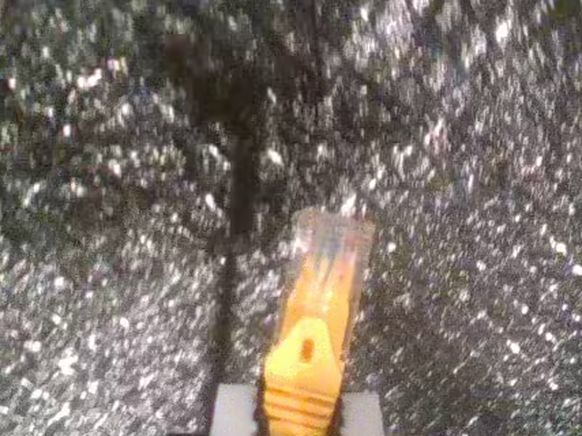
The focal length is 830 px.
In this image, the depth of the spot at (2, 230) is roughly 18.9 cm.
The real-world distance between the spot at (57, 368) and the black bubble-wrap mat at (25, 245) is approximately 3.5 cm.
The black bubble-wrap mat at (25, 245) sits 19.2 cm from the camera.
In this image, the depth of the spot at (500, 309) is roughly 23.4 cm.
The spot at (569, 116) lies at roughly 20.8 cm from the camera.
The distance separating the spot at (378, 374) and the spot at (2, 230) is roughly 10.9 cm.
